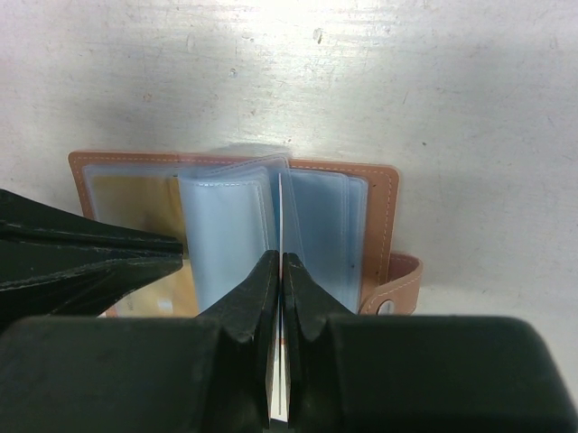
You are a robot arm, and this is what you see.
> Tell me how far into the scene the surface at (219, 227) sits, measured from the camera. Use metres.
0.154 m from the camera.
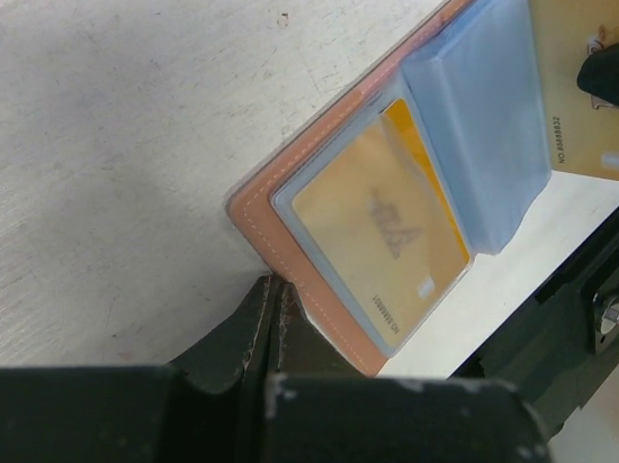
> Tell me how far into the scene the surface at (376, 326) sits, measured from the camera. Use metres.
0.175 m from the camera.
